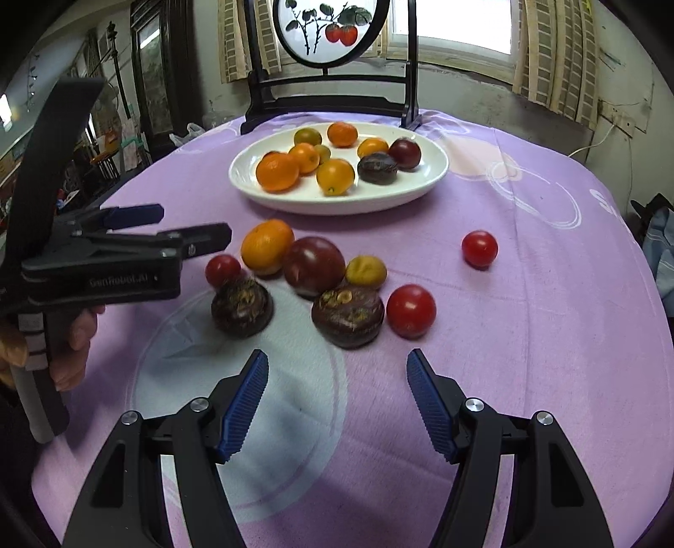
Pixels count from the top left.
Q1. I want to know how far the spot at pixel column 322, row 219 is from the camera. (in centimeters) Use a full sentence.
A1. The camera is separated from the spot at pixel column 322, row 219 by 23.4 cm.

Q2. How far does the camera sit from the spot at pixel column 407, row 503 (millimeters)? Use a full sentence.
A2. The spot at pixel column 407, row 503 sits 93 mm from the camera.

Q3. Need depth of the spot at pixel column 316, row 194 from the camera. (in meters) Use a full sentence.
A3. Relative to the camera, the spot at pixel column 316, row 194 sits at a depth of 0.252 m.

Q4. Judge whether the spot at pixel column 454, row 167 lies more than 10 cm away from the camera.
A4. yes

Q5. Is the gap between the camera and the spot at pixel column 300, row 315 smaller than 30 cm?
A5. yes

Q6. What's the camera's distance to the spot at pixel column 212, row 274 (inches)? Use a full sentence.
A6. In this image, the depth of the spot at pixel column 212, row 274 is roughly 6.8 in.

